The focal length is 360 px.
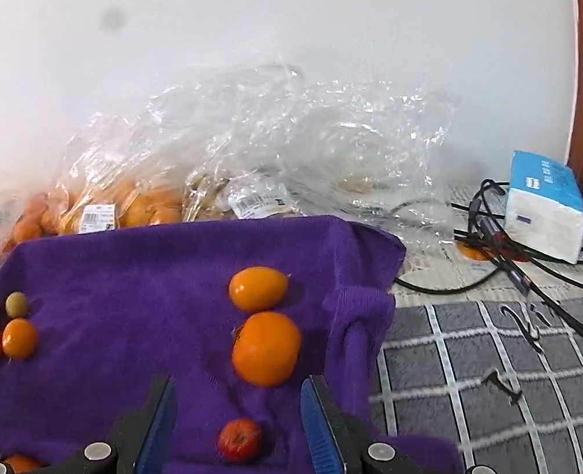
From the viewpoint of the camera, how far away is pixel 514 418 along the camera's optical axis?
0.517 ft

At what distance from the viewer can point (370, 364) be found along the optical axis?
178mm

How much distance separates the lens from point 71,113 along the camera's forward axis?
0.388 m

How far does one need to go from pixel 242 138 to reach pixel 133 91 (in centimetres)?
16.1

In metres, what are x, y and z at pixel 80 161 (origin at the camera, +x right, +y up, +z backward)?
(-0.243, 0.099, -0.362)

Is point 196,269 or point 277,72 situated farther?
point 277,72

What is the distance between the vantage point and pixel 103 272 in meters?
0.294

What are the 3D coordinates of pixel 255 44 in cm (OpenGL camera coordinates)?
(-3.2, 22.0, -36.1)

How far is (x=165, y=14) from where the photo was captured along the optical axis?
336 mm

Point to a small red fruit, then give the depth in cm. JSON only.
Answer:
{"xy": [239, 439], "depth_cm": 15.2}

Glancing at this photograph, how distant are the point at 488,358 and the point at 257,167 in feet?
0.851

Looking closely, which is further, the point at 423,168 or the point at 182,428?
the point at 423,168

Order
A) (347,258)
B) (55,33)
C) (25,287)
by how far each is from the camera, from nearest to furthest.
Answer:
(347,258), (25,287), (55,33)

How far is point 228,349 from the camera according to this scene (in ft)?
0.720

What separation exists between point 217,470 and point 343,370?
0.084 metres

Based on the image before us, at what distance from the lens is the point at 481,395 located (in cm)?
17.8

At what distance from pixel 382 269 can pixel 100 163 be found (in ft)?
1.067

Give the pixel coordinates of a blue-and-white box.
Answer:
(544, 207)

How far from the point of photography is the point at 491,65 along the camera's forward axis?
0.358 m
